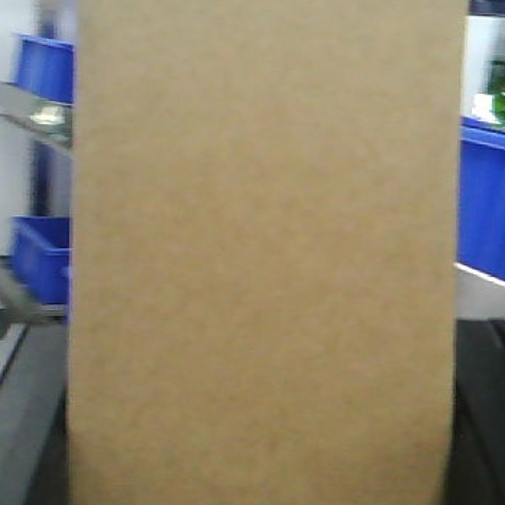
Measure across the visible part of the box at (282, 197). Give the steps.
Actual size ≈ 4.6 cm
Endpoints: (74, 195), (457, 199)
Size in pixels = sqrt((457 - 74)^2 + (199 - 195)^2) = 383 px
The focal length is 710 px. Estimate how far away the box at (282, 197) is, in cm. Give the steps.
Distance from the camera = focal length * actual size / size in pixels = 710 * 4.6 / 383 = 8.5 cm
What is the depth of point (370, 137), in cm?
8.4
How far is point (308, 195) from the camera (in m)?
0.084
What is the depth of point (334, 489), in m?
0.086
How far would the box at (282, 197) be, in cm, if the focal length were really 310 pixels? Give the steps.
Distance from the camera = focal length * actual size / size in pixels = 310 * 4.6 / 383 = 3.7 cm
